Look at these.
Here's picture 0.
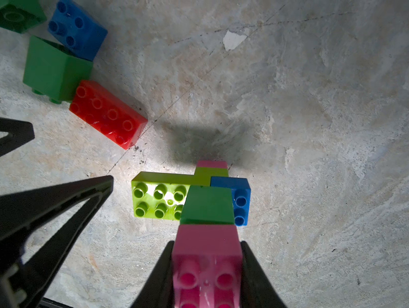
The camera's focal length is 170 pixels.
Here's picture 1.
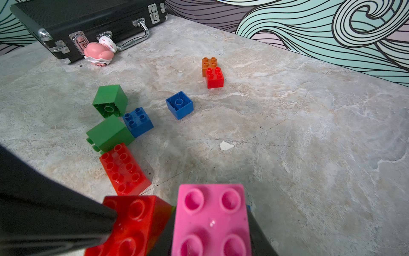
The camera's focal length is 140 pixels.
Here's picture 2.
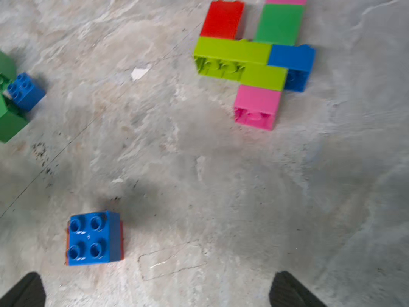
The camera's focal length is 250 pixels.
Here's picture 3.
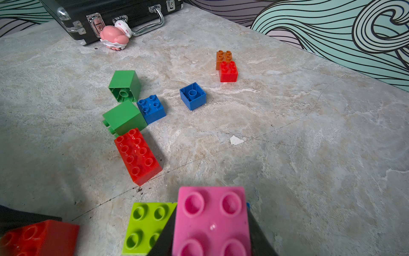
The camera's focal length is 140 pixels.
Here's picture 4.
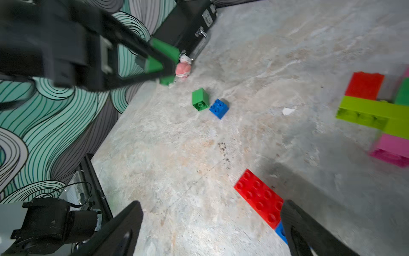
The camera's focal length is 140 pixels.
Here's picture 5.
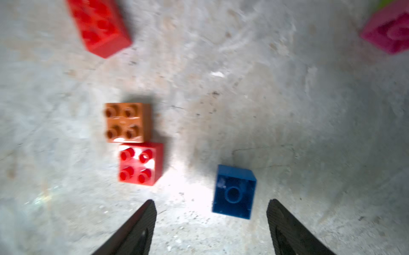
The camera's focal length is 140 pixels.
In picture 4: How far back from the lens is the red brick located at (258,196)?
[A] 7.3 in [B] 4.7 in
A

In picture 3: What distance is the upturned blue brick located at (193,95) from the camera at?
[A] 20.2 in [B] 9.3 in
B

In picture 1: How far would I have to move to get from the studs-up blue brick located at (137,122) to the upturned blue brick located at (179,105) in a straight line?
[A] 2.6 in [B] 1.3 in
A

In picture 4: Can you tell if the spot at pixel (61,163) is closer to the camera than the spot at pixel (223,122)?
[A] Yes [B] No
B

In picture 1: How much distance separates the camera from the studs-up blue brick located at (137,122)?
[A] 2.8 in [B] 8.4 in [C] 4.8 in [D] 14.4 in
B

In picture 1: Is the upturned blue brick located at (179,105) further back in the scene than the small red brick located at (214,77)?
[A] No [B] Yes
A

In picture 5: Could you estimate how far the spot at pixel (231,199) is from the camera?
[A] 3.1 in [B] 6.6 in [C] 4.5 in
C

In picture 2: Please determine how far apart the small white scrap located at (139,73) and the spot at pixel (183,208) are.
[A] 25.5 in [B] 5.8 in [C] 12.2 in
B

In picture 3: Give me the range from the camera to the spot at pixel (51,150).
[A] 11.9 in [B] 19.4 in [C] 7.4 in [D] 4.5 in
C

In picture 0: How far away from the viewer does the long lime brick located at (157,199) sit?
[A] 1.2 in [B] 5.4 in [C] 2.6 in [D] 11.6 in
B

